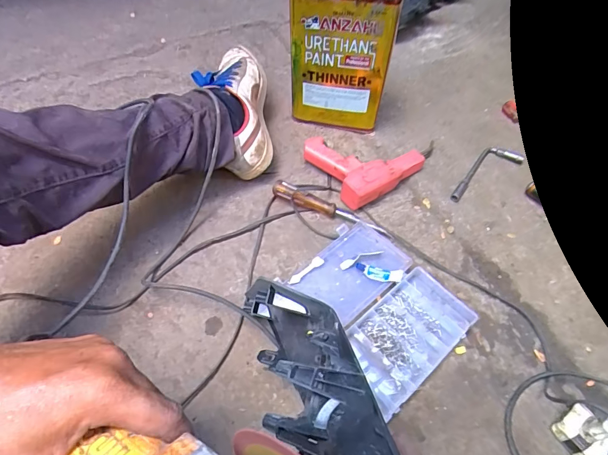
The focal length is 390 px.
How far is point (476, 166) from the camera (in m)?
0.68
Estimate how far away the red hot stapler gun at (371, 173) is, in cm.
68.3
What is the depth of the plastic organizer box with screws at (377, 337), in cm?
53.7
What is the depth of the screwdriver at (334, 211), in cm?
61.3
